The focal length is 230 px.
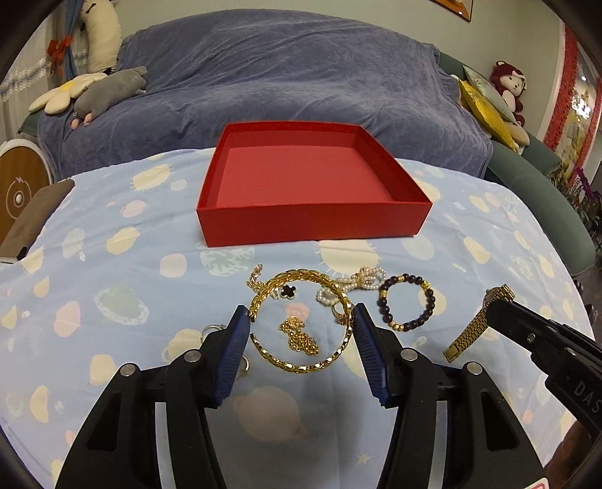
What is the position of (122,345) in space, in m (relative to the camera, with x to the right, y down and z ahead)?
(-0.151, 0.078, 0.140)

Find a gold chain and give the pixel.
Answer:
(301, 339)

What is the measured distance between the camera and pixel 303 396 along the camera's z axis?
0.466 feet

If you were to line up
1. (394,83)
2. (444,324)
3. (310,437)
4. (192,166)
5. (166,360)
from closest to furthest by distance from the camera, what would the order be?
(310,437) < (166,360) < (444,324) < (192,166) < (394,83)

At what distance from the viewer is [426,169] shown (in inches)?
16.21

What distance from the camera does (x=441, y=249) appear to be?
0.26 meters

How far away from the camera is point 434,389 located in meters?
0.06

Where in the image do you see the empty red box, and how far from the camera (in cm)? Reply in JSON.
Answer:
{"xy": [312, 221], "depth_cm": 21.8}

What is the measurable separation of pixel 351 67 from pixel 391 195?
104.9 centimetres

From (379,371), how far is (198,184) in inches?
12.11

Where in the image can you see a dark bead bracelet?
[383,301]

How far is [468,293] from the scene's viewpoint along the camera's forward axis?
0.705ft

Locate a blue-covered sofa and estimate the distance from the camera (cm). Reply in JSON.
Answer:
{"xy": [301, 75], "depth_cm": 86.6}

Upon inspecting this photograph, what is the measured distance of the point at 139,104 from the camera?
633mm

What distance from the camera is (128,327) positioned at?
152mm

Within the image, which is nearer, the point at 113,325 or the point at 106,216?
the point at 113,325

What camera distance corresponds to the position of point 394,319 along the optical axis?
190 millimetres

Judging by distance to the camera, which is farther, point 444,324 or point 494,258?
point 494,258

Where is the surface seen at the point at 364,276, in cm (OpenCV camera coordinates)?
(5.8, 2.2, 21.2)

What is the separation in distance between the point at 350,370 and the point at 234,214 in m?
0.16

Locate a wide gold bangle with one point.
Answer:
(301, 275)

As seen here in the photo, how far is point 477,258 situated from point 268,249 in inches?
10.62

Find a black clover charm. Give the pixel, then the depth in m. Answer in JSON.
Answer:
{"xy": [289, 292], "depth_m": 0.199}
